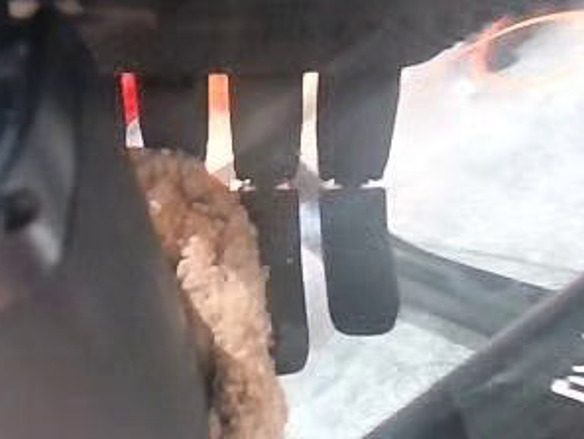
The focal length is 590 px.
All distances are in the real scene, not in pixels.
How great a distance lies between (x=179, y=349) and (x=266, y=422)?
26 millimetres

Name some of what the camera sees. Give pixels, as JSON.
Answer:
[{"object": "cloth", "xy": [248, 406]}]

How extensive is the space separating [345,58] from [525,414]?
128mm

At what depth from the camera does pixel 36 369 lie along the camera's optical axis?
0.060 m

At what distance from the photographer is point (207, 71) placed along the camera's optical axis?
0.072 metres

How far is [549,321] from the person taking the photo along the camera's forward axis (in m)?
0.177

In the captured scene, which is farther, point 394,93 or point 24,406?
point 394,93

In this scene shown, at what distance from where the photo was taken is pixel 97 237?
58 mm

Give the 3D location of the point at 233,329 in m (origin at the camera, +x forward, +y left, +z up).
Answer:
(0.091, 0.009, -0.017)

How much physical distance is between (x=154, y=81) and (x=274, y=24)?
41 millimetres

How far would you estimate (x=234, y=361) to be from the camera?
0.091 meters

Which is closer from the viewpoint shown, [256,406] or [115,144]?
[115,144]

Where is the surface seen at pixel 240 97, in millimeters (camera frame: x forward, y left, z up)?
(98, 9, 20)

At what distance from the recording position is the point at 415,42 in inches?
2.77

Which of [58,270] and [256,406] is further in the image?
[256,406]

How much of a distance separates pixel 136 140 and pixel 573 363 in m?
0.129

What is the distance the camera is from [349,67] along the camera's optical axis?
2.97 inches

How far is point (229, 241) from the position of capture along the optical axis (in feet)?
0.310
